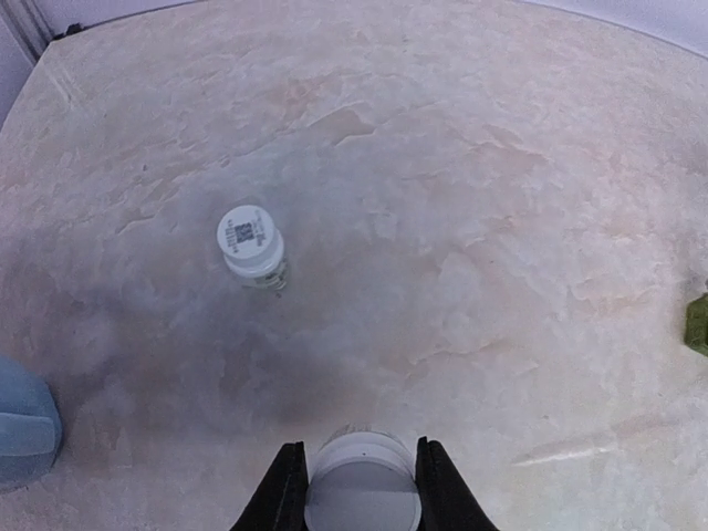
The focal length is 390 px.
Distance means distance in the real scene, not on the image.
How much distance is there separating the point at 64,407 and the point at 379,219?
220 millimetres

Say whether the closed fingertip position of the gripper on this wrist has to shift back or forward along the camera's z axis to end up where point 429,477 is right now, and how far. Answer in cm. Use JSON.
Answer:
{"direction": "back", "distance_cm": 1.9}

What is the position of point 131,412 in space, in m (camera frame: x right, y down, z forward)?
(-0.121, 0.079, 0.177)

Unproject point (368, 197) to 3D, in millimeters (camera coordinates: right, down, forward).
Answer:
(8, -40, 227)

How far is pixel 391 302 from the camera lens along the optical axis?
0.672 ft

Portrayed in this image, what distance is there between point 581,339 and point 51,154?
1.314 ft

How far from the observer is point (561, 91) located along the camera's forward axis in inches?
10.77

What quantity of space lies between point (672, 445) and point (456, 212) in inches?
8.31

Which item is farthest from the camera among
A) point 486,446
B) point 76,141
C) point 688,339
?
point 76,141

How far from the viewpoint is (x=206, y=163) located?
23.4 cm

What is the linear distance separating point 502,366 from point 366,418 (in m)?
0.08

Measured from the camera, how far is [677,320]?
20.4 cm

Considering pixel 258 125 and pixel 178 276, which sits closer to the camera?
pixel 178 276

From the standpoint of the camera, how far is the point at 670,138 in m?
0.27

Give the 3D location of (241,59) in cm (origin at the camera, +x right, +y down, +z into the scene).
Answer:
(-9.0, -16.4, 27.2)

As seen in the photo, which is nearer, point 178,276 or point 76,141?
point 178,276

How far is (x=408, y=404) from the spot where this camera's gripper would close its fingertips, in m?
0.10

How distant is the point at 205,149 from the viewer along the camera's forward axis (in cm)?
23.8

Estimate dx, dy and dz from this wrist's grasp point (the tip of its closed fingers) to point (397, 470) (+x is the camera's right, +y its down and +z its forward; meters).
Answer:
(0.009, -0.002, -0.010)

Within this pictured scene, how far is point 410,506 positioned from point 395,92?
25.6 cm

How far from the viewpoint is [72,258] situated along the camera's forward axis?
0.682 ft

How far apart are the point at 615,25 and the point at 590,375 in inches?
16.55

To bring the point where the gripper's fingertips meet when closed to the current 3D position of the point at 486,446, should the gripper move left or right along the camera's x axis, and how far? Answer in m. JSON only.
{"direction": "right", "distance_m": 0.066}

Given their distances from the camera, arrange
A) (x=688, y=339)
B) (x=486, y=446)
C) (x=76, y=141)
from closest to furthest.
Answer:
(x=486, y=446) → (x=688, y=339) → (x=76, y=141)

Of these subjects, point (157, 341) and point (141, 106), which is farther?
point (141, 106)

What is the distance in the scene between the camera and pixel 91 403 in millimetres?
177

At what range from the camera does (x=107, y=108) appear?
10.03 inches
